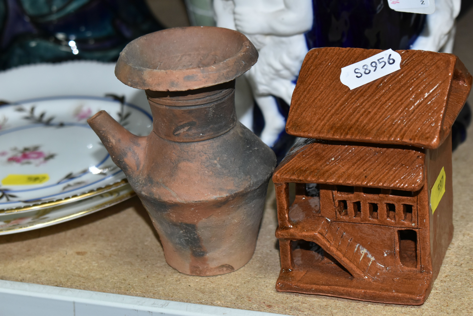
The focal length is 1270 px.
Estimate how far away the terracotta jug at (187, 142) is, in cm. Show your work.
Edge pixels: (192, 26), (192, 275)
Actual size: about 11.9 cm
Apparent size = 275 - 26 = 249 px
Distance from the camera = focal length * actual size / apparent size = 1270 * 11.9 / 249 = 60.7 cm
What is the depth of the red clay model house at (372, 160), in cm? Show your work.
Edge pixels: (372, 50), (372, 301)
Actual size: about 11.6 cm
Apparent size = 301 - 50 = 251 px
Distance from the camera = focal length * actual size / apparent size = 1270 * 11.6 / 251 = 58.7 cm
